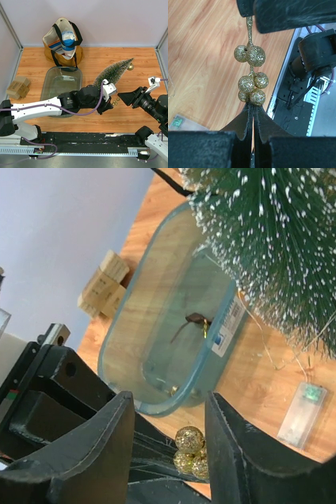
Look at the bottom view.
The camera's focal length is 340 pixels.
Prompt: In which lateral direction, left or right, does the berries at x=190, y=449 sit relative to the gripper?
Response: right

